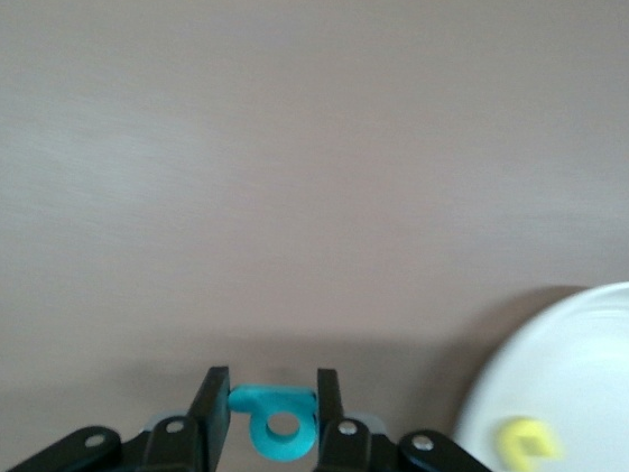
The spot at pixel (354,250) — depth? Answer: ~21.7 centimetres
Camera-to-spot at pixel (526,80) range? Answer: ~23.8 centimetres
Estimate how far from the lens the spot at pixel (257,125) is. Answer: ~21.3 centimetres
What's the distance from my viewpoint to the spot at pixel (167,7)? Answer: ~20.9 centimetres
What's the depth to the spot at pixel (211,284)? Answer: ~20.4 centimetres
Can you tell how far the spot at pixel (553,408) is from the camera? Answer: ~22.4 centimetres
